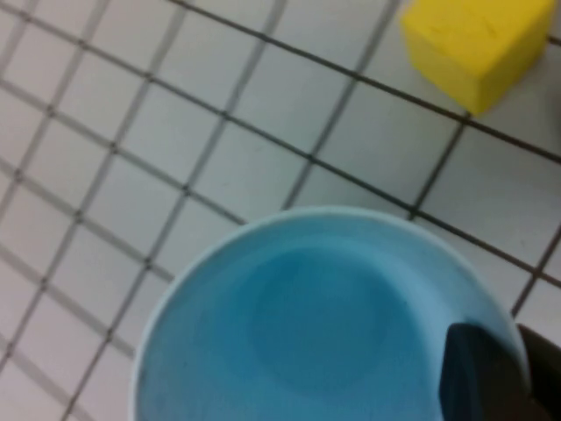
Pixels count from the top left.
**Question:** How far does the surface at <168, 244> lie from the point of view of this shot? Give it in meters.
**Answer:** 0.247

**Question:** Which is more close to camera, the surface at <543, 211> or the surface at <181, 25>?
**Answer:** surface at <543, 211>

**Question:** Distance between the surface at <181, 25> and the surface at <397, 137> please
Give it in meters.
**Answer:** 0.120

**Question:** Quick one: the surface at <450, 130> or the surface at <31, 174>, which is farther out from the camera?
**Answer:** surface at <31, 174>

**Question:** the surface at <114, 98> vs the surface at <397, 137>, which is further away
**Answer:** surface at <114, 98>

